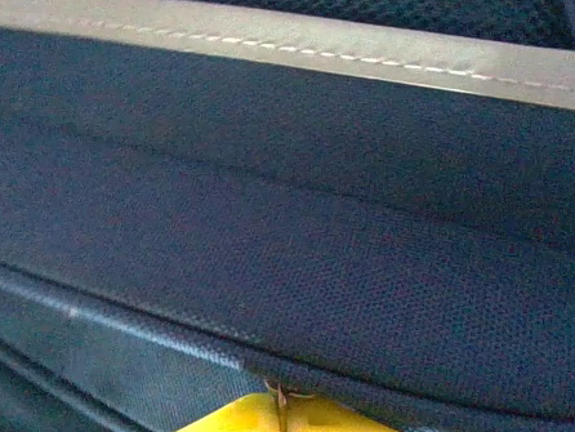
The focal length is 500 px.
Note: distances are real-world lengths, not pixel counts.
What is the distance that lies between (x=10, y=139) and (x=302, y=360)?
96 millimetres

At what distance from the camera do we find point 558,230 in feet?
0.298

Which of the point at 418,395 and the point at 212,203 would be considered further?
the point at 212,203

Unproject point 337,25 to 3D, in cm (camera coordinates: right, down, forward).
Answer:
(1.0, -3.8, 10.2)

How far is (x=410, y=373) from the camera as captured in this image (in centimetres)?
8.3

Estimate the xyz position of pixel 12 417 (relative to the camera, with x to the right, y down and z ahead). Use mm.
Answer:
(-92, 67, 162)

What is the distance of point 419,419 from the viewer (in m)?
0.083

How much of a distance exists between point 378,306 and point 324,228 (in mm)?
19

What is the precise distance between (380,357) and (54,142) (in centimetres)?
9.4

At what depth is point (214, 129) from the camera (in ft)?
0.361

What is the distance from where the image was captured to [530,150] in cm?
9.0

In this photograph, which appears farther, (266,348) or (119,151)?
(119,151)

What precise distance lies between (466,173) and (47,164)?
0.317 feet

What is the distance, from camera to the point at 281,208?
0.335 ft

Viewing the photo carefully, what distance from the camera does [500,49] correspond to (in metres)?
0.093

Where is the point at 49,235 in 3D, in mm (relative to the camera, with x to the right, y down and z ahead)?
(-55, 4, 113)

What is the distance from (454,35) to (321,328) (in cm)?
6.0

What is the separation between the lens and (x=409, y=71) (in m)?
0.097

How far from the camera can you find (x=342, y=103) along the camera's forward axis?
10.1 cm

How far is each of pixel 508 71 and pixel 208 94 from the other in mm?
60

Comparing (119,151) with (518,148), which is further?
(119,151)
